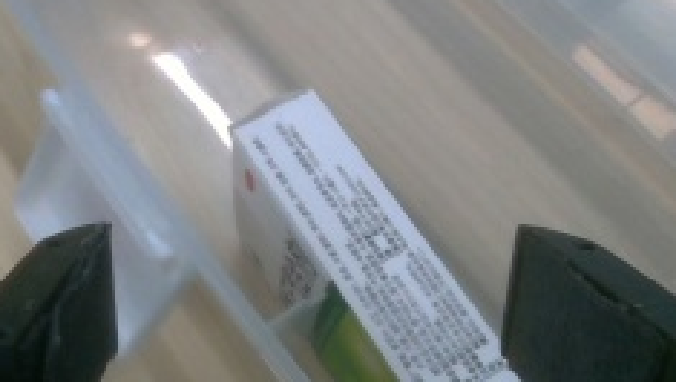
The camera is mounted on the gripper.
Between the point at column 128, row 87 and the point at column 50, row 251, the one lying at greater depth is the point at column 128, row 87.
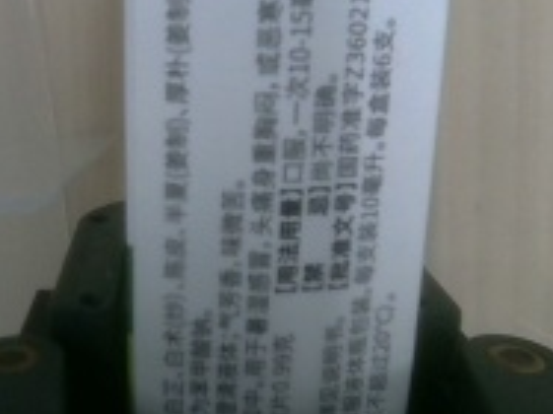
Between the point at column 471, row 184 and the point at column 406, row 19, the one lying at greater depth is the point at column 471, row 184.
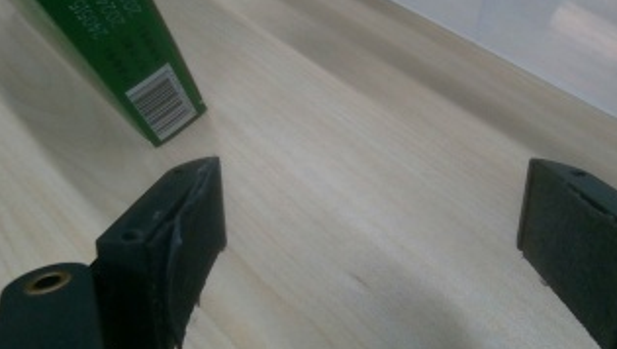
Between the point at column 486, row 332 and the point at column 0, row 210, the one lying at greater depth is the point at column 0, row 210.
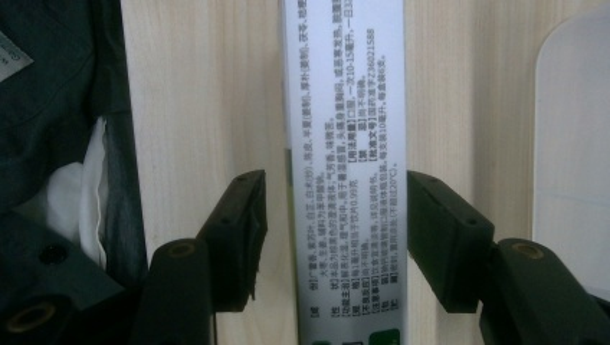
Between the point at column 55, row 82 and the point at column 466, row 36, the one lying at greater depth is the point at column 55, row 82.
